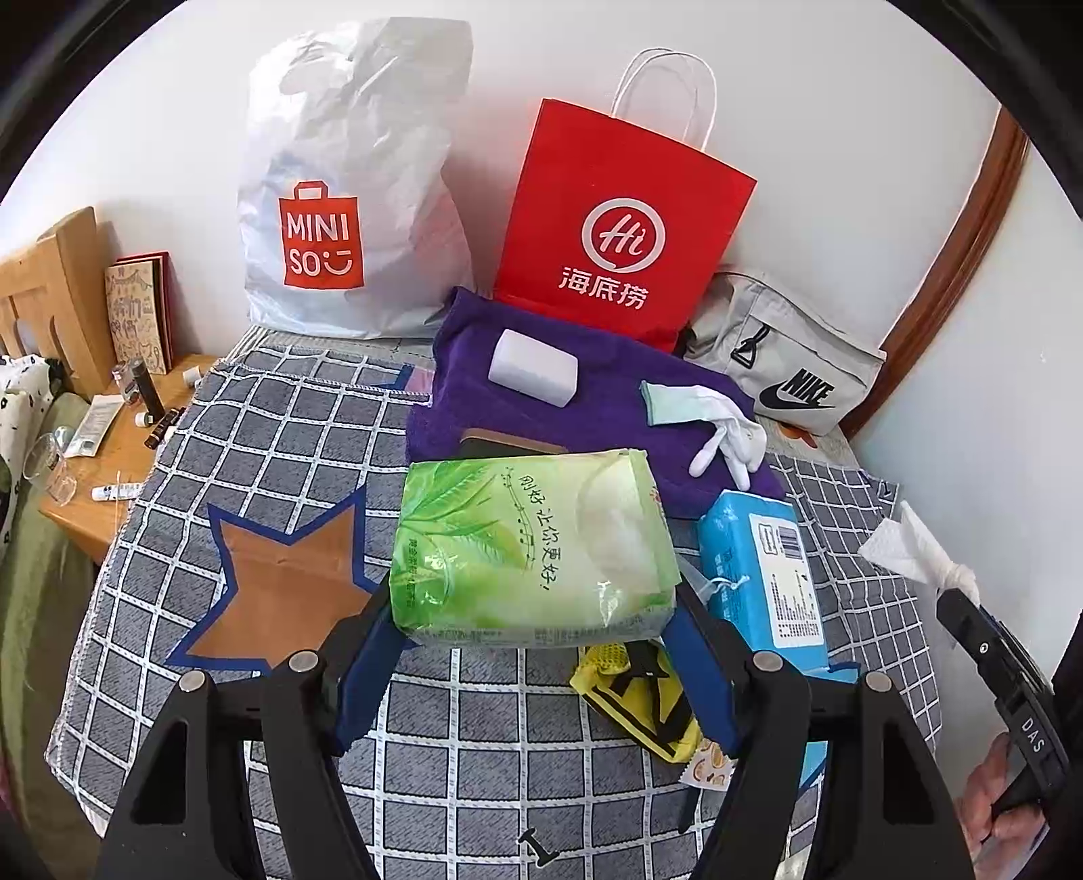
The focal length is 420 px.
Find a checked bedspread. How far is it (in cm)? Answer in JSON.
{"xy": [285, 434], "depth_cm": 30.8}
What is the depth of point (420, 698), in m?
0.219
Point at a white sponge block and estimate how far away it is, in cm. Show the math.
Location: (534, 366)
Edge pixels: (493, 353), (576, 384)
Apparent span = √((576 - 493)² + (384 - 353)²) = 89 px
Actual span ≈ 8.4 cm
Depth = focal length × actual span / apparent span = 420 × 8.4 / 89 = 39.6 cm
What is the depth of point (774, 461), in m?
0.463
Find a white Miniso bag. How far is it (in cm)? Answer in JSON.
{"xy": [352, 189], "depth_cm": 24.5}
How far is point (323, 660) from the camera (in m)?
0.074
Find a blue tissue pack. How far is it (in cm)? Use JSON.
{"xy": [764, 575], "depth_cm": 27.8}
